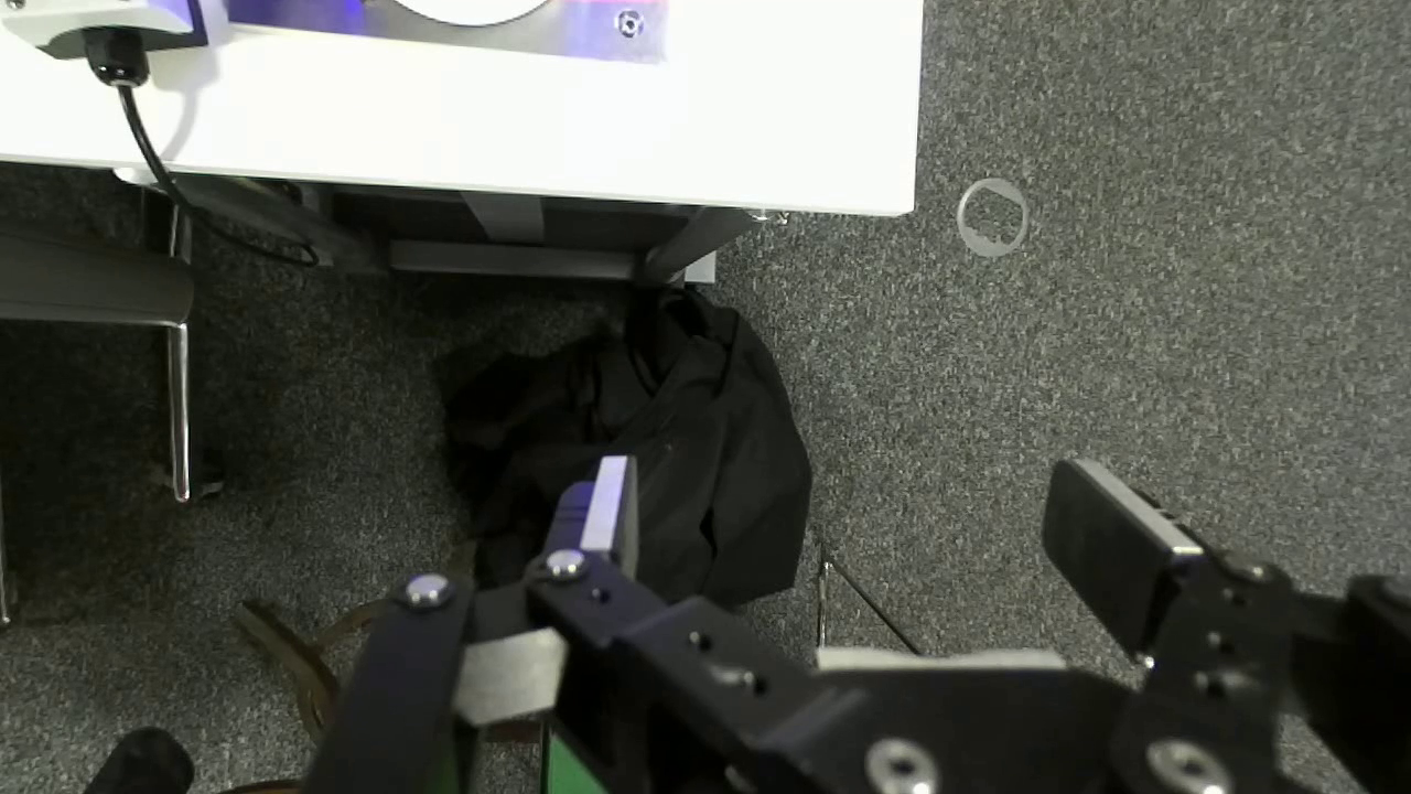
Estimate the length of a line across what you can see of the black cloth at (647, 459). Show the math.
Real size ≈ 52.1 cm
Endpoints: (471, 502), (793, 425)
Apparent size = √((793 − 471)² + (502 − 425)²) = 331 px
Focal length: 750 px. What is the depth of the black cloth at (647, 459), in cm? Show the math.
Depth = focal length × real size / apparent size = 750 × 52.1 / 331 = 118.1 cm
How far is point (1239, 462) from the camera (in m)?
1.486
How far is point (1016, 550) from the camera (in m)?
1.411
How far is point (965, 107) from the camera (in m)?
1.343
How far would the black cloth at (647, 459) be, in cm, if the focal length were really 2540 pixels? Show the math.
Depth = focal length × real size / apparent size = 2540 × 52.1 / 331 = 399.8 cm
